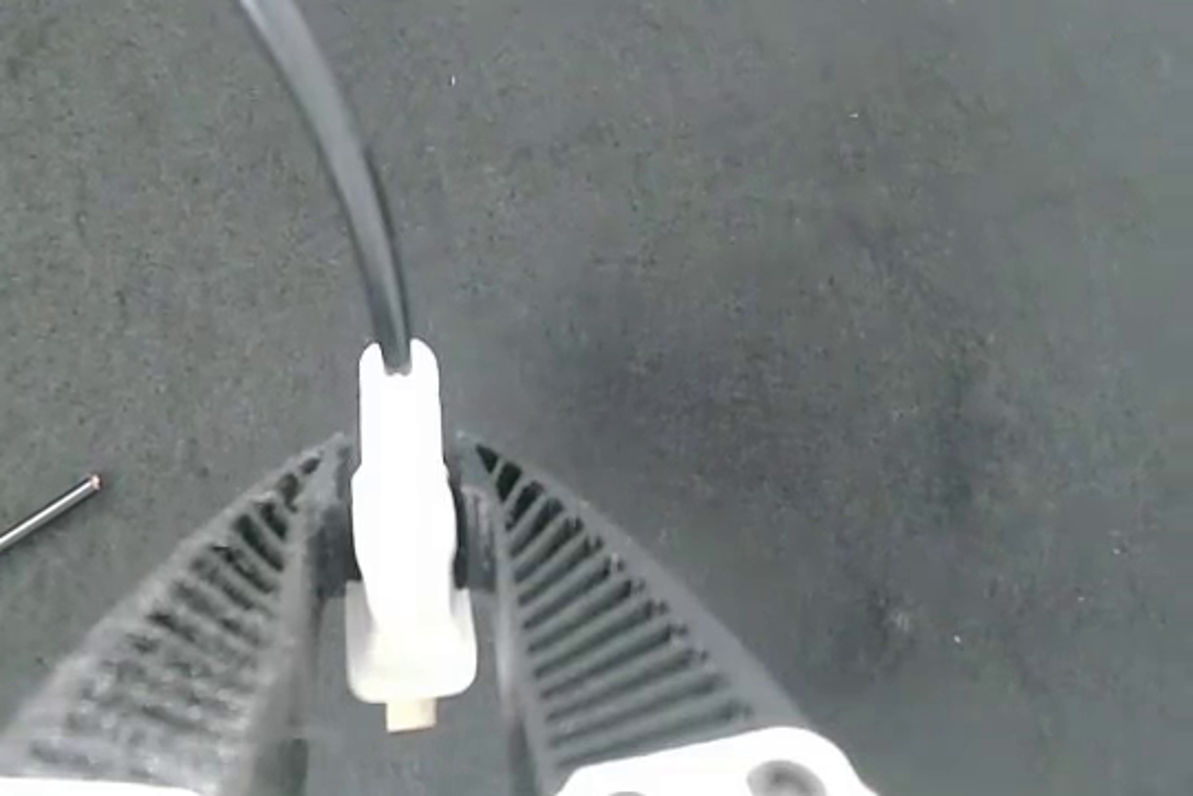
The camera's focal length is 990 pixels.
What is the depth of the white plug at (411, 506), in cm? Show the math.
True size ~ 4.8 cm
Endpoints: (411, 351), (411, 726)
Apparent size = 726 - 351 = 375 px
Depth = focal length * true size / apparent size = 990 * 4.8 / 375 = 12.7 cm
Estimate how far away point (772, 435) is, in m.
0.221
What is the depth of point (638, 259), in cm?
22.6
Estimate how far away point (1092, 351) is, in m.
0.236
